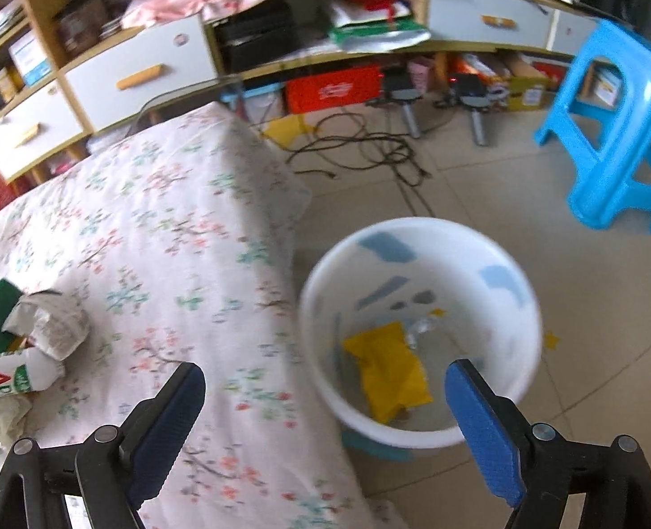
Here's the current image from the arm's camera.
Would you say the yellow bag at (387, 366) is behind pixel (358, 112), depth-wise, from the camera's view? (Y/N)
N.

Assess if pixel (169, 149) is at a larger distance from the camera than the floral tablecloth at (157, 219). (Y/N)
Y.

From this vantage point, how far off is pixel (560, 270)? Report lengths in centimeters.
Around 56.9 centimeters.

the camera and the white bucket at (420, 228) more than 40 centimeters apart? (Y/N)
N.

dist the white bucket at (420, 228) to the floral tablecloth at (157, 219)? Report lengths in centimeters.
Around 27.9 centimeters.

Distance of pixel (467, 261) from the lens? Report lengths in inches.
Around 11.7 inches.

